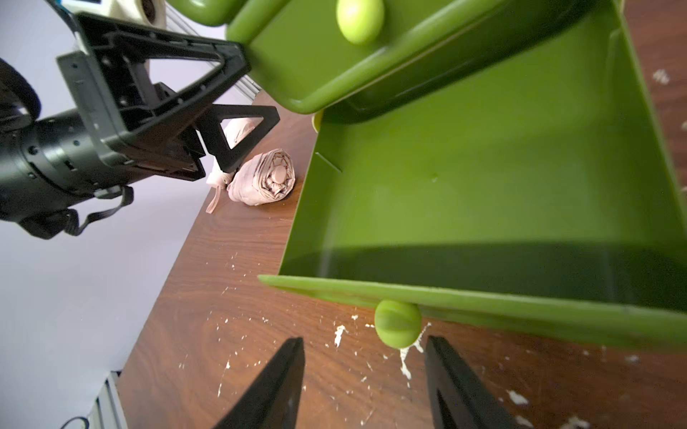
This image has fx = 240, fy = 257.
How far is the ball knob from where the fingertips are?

1.0 in.

